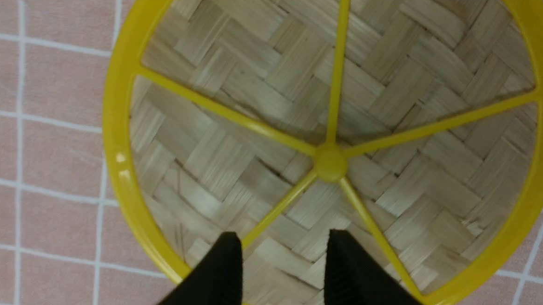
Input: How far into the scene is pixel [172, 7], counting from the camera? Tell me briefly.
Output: Its depth is about 20.1 cm.
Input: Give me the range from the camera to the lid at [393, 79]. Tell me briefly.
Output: Around 19.4 cm.
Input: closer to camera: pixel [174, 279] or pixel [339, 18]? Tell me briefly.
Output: That's pixel [339, 18].
